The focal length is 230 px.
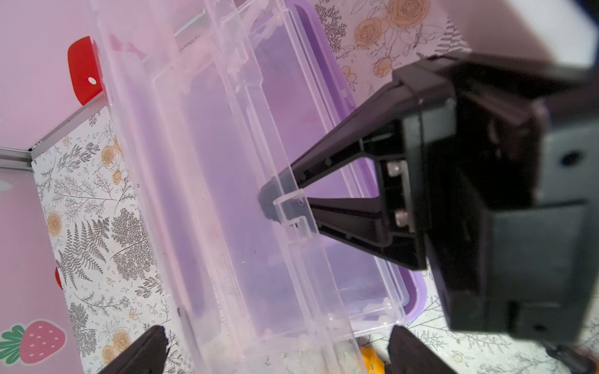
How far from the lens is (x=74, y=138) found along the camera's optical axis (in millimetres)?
379

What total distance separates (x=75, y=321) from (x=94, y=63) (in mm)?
411

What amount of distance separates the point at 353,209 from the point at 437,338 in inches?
8.35

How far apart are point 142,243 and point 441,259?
0.39 m

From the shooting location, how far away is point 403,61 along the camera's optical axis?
10.34 inches

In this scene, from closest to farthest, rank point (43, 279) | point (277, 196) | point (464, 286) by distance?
point (464, 286)
point (277, 196)
point (43, 279)

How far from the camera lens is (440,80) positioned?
0.258ft

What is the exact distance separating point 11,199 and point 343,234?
65.4 centimetres

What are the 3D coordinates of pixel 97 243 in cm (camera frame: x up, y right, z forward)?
(-8.8, -34.2, 36.0)

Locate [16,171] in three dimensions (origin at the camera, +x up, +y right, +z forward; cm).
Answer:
(3.2, -57.5, 42.7)

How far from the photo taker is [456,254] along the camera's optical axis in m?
0.08

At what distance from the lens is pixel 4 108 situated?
33.8cm

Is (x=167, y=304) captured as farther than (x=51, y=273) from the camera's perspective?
No

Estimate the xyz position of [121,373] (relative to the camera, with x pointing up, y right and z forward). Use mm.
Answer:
(-51, -52, 60)

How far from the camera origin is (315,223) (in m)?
0.12

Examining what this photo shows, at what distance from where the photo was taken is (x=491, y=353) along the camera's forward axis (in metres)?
0.23

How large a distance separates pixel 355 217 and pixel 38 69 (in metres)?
0.48

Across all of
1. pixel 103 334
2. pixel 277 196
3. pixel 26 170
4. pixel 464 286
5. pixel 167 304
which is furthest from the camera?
pixel 26 170

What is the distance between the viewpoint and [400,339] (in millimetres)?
86

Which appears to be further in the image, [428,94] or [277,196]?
[277,196]

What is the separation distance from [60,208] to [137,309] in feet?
0.77

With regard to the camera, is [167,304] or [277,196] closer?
[277,196]

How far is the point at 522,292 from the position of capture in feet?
0.21
